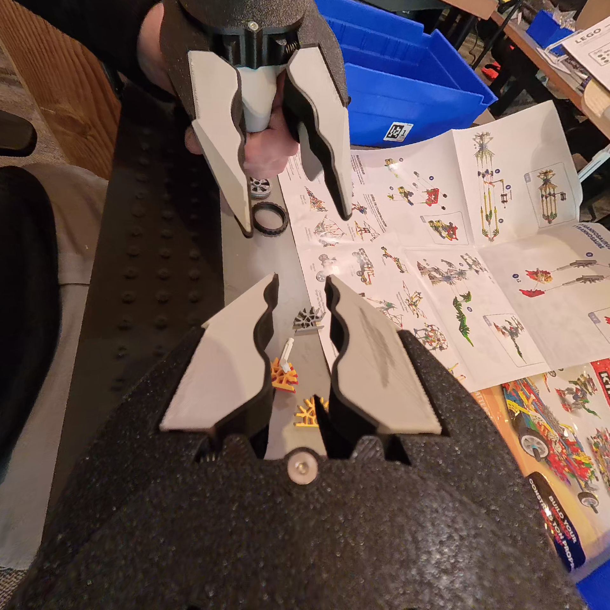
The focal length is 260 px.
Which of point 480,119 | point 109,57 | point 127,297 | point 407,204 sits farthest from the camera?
point 480,119

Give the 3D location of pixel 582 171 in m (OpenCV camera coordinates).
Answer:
(0.388, -0.186, 0.357)

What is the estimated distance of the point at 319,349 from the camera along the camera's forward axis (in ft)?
0.818

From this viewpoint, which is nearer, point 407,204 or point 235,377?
point 235,377

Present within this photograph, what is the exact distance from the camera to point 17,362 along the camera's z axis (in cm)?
21.3

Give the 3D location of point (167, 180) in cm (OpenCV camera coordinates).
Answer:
(-13.8, -12.4, 25.7)

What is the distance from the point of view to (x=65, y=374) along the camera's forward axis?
0.813ft

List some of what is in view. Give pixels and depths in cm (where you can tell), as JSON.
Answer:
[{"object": "grey snowflake connector", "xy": [308, 320], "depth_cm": 25.7}, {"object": "white rod", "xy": [288, 351], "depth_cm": 23.3}, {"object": "unfolded instruction sheet", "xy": [462, 231], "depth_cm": 39.4}, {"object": "wheel hub", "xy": [260, 188], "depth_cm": 31.4}, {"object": "yellow connector", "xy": [308, 416], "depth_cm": 21.5}, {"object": "black tyre ring", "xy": [269, 219]}]

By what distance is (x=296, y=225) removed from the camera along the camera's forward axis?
1.012ft

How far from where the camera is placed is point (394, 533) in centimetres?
4.3

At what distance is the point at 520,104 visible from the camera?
7.036 feet

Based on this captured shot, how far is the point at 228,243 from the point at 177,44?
0.506 feet

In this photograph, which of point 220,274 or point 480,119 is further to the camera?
point 480,119

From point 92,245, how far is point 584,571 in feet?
1.927

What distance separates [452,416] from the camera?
0.217 feet

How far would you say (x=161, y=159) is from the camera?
0.872ft

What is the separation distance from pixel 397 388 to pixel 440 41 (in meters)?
0.677

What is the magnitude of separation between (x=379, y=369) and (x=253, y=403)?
39mm
